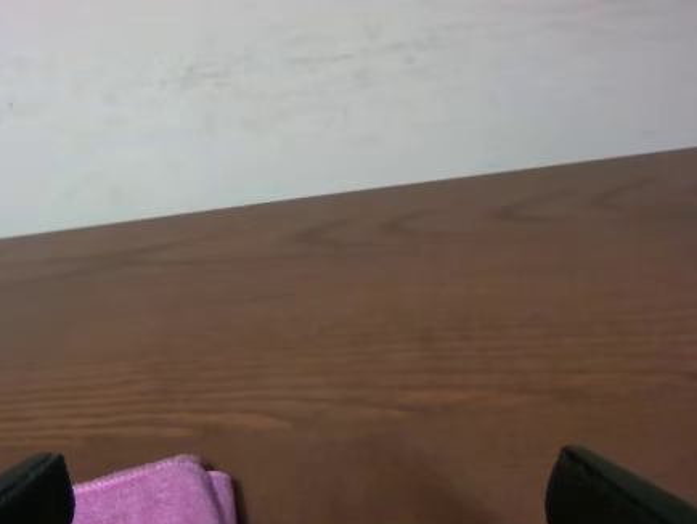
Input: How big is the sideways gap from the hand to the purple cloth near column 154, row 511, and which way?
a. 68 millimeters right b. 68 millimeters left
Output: b
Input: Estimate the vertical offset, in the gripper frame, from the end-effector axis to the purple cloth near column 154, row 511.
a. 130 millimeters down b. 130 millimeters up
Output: a
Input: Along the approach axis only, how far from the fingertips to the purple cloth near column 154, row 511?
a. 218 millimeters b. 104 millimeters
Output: b
